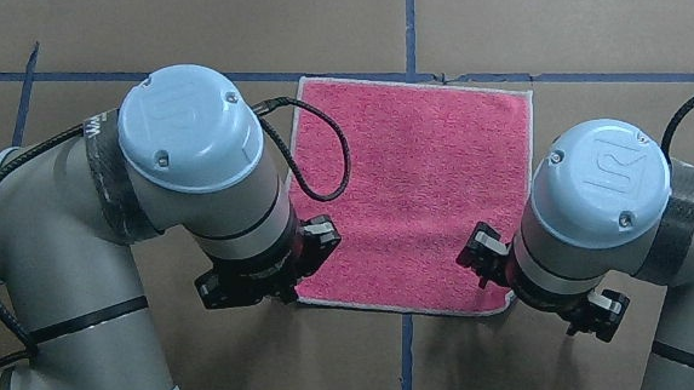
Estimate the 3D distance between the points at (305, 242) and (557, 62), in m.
0.357
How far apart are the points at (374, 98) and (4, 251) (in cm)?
45.2
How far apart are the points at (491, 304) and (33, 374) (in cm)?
42.5
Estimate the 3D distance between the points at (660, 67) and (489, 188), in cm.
23.1
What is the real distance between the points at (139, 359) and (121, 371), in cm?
1.4
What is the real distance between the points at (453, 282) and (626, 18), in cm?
35.5
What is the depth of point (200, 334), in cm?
79.7
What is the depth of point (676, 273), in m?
0.521
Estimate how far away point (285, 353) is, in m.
0.794
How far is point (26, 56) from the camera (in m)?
0.898
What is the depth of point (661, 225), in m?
0.510
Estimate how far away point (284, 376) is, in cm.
78.8
